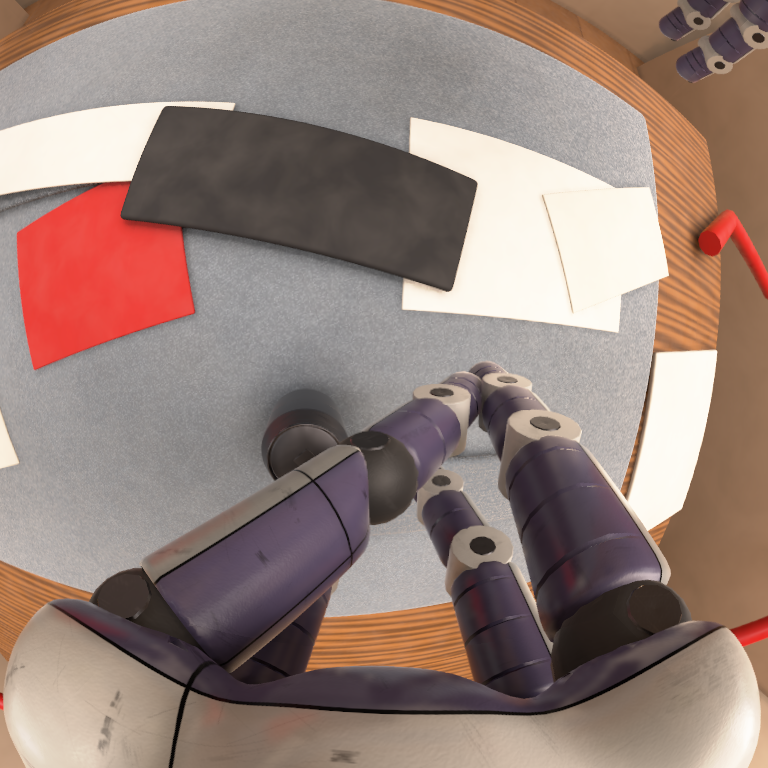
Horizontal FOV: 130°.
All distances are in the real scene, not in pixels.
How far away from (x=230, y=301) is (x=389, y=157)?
0.627 ft

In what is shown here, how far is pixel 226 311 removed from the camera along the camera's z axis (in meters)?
0.27

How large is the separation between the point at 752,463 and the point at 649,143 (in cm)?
145.8

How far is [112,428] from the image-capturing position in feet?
0.87

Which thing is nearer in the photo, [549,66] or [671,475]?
[549,66]

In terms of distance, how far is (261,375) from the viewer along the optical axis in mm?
290

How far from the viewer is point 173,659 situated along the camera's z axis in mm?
32

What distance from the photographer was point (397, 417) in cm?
12.1

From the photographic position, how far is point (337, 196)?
0.26 m

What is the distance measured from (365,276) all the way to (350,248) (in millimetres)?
31

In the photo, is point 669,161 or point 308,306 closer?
point 308,306

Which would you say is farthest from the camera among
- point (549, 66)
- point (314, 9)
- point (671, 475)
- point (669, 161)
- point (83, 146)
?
point (671, 475)

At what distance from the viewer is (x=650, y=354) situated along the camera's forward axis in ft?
1.30

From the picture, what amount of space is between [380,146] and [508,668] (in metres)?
0.35

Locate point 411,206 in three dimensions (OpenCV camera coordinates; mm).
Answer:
(24, -157, 272)

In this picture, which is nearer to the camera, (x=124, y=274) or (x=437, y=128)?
(x=124, y=274)

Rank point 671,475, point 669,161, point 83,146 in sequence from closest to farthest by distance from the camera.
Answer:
point 83,146 → point 669,161 → point 671,475

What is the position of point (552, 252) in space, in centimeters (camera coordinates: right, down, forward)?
(18.6, -14.5, 32.3)

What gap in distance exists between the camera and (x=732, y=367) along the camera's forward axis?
3.101 feet

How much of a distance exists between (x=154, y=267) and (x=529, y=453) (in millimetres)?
316

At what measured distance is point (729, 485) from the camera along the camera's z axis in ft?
2.98

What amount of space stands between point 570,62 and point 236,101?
49.7cm

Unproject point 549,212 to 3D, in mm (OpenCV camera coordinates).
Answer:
(182, -189, 309)
